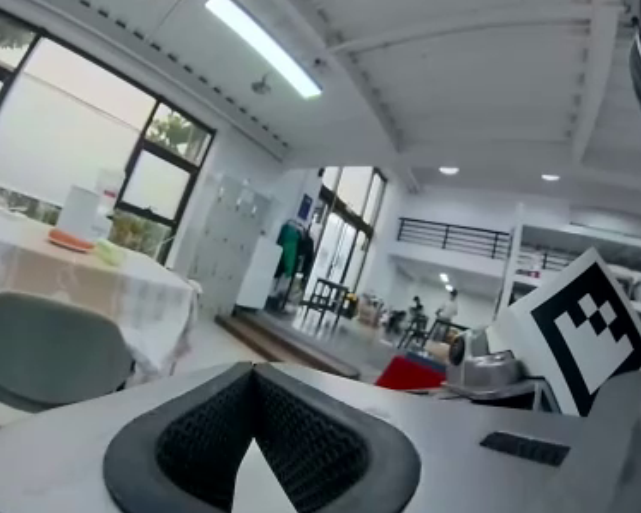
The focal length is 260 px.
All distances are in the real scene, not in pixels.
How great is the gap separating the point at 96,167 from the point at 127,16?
1.76 m

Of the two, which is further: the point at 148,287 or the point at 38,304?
the point at 148,287

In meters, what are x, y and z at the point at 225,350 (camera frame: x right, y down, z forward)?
(-0.919, 0.980, 2.419)

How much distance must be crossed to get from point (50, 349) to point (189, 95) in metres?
3.44

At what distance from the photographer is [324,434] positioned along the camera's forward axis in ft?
0.24

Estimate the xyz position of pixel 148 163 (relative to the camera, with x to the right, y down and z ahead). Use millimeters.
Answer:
(-2125, -1186, 2624)

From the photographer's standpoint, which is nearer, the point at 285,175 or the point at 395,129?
the point at 395,129

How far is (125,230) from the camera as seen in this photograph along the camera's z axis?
8.437 feet

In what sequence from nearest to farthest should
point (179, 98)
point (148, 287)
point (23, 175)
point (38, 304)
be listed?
1. point (38, 304)
2. point (148, 287)
3. point (23, 175)
4. point (179, 98)

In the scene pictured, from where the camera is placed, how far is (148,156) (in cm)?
259.8

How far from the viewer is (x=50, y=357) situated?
30.7 cm

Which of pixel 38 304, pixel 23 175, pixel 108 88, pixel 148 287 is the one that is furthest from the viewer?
pixel 108 88

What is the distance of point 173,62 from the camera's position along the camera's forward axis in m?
2.22

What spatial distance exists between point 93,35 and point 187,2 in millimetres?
1280

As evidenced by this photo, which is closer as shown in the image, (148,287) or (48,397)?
(48,397)

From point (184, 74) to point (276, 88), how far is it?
3.857 ft

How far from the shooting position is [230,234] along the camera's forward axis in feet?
10.15

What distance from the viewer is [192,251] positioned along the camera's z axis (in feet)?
9.06

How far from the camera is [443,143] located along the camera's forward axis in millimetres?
2782

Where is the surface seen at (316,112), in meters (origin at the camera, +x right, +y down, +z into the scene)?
(0.019, -1.756, 2.935)

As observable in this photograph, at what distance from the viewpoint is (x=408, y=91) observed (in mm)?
2235

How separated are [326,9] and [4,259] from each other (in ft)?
7.78

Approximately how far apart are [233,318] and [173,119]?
2859 mm
